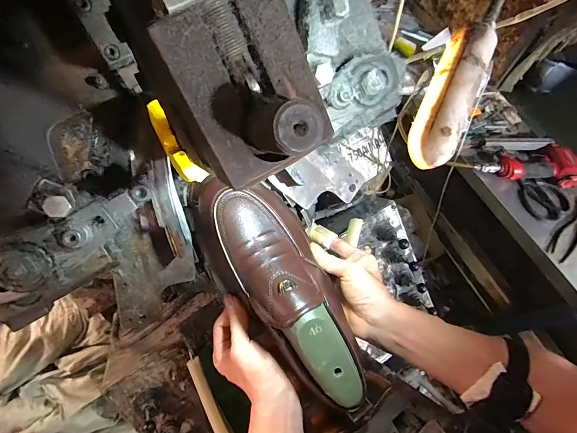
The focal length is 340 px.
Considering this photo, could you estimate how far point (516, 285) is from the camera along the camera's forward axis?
4.012ft

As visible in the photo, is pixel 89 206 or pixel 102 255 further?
pixel 102 255

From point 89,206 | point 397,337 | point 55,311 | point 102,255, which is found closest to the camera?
point 89,206

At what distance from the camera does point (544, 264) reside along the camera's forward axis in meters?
0.744

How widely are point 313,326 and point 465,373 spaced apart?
0.601 ft

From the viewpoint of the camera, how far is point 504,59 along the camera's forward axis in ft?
2.819

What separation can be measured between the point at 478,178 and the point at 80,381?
1.465 m

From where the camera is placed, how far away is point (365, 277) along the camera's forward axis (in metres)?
0.412

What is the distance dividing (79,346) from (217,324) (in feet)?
3.538

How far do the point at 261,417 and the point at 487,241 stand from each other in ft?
3.943

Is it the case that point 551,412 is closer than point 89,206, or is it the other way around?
point 89,206

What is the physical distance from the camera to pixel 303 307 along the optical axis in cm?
34.7

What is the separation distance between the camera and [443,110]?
167 millimetres

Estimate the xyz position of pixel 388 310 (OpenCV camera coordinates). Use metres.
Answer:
(0.117, 0.110, 0.394)

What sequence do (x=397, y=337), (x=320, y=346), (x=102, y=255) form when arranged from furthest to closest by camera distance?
(x=397, y=337)
(x=320, y=346)
(x=102, y=255)

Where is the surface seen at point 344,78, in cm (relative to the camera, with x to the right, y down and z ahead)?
(5.8, -14.2, 35.0)

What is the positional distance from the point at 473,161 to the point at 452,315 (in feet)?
2.858

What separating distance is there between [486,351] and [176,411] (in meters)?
0.571

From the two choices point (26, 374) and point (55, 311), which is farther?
point (26, 374)

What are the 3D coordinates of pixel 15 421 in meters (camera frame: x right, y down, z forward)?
(-0.974, 0.732, 1.253)

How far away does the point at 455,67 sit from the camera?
0.176 m

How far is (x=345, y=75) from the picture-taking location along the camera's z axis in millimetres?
352

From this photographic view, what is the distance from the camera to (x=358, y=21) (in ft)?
1.242
